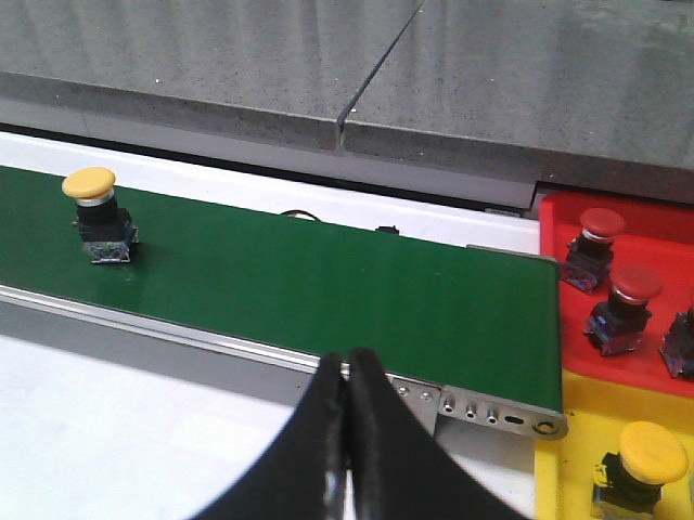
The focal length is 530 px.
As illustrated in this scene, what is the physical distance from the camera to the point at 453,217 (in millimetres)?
616

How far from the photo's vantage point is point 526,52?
753 mm

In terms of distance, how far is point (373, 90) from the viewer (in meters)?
0.653

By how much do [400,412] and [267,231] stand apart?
1.330 ft

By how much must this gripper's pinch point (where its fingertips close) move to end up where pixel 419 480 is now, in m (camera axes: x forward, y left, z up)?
(-0.048, -0.007, 0.002)

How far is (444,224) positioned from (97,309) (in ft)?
1.201

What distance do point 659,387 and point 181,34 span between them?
75.5 cm

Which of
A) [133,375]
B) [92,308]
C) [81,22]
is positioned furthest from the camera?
[81,22]

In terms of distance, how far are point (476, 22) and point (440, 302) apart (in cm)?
61.0

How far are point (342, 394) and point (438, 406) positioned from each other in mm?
291

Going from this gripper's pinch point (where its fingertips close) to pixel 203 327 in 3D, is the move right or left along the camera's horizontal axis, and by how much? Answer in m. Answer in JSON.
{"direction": "left", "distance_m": 0.107}

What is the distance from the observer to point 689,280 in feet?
1.739

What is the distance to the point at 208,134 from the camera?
2.198ft

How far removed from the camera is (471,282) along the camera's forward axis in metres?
0.431

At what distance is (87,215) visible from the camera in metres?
0.416

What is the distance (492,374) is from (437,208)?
29.6 cm

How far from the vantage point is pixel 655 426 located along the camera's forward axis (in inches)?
12.81

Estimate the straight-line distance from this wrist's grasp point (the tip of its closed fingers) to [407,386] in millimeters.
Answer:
259

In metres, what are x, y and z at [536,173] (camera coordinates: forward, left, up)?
(0.567, -0.203, 0.078)

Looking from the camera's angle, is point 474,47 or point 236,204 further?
point 474,47

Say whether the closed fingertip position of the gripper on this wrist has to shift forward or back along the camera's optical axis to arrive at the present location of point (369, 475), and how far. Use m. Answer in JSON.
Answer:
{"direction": "back", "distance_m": 0.044}

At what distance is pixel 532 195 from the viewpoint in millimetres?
600

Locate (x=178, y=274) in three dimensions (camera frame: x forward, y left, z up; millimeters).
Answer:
(440, 136, -22)

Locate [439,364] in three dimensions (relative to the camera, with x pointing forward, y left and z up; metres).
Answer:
(0.370, -0.067, -0.081)

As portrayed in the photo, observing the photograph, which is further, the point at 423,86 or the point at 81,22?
the point at 81,22

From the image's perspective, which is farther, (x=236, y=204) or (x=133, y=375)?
(x=236, y=204)

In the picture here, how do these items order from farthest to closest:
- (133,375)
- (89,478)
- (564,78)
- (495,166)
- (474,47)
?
(474,47)
(564,78)
(495,166)
(133,375)
(89,478)
